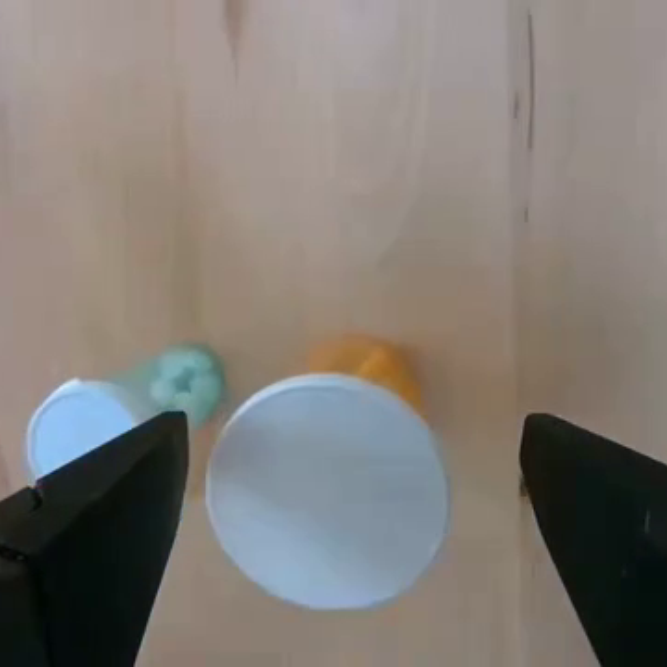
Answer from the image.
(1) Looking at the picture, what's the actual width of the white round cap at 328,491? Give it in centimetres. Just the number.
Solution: 4.4
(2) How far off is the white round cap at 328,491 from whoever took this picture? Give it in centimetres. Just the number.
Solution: 10.7
